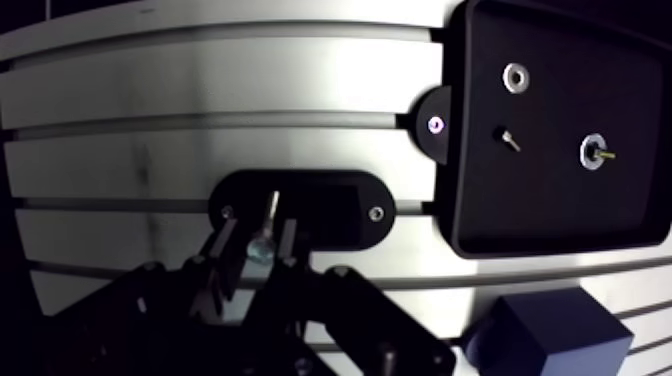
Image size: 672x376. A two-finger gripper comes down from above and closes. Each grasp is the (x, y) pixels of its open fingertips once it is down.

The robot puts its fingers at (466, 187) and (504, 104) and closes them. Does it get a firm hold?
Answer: No

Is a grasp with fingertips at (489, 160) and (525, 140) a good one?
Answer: Yes

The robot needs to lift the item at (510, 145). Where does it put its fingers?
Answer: [[485, 177], [523, 97]]

